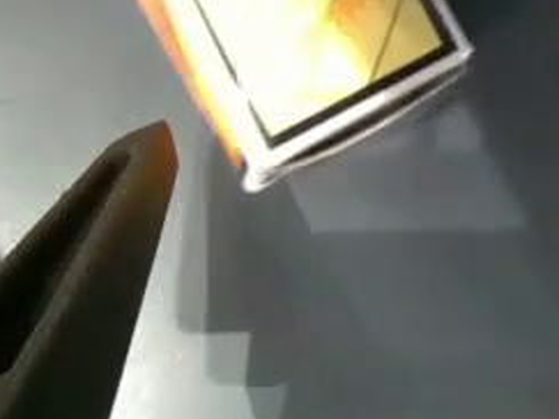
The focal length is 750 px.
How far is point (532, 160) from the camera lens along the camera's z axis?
0.173 metres

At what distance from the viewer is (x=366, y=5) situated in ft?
0.379

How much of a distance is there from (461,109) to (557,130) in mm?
25

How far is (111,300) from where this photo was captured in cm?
10.3

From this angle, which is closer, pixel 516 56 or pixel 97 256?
pixel 97 256

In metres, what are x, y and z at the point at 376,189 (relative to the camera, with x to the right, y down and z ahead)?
(0.023, -0.005, 0.174)

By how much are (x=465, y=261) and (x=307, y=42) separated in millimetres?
81

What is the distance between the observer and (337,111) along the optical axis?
0.114 metres

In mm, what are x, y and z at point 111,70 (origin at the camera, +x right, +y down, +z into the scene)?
(-35, -30, 171)

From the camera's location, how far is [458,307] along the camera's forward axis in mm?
175

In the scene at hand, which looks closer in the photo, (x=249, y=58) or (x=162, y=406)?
(x=249, y=58)

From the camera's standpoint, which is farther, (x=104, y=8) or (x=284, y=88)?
(x=104, y=8)

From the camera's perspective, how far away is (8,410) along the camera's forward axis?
0.078 m

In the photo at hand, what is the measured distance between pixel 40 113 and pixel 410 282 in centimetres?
9.0

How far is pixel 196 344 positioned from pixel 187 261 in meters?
0.019

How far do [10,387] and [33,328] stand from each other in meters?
0.012

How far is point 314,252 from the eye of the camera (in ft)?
0.572

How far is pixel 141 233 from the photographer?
4.47 inches

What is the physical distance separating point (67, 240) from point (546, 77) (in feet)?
0.393

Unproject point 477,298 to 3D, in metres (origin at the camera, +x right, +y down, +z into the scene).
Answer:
(0.047, 0.021, 0.175)

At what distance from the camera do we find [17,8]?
0.172m
